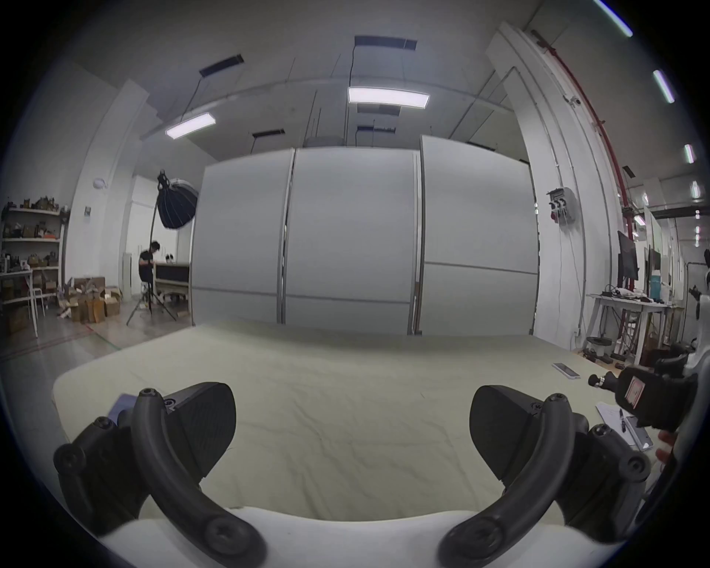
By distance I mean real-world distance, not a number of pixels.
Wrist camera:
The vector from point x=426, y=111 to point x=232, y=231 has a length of 6.27 metres.
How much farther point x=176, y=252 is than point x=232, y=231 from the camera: 3.92 metres.
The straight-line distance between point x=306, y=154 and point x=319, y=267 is 0.97 metres.
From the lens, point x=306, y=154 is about 1.49 metres away.
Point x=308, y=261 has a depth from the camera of 1.53 metres.
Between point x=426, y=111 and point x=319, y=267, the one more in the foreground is point x=319, y=267.
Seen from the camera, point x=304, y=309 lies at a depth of 1.55 metres.
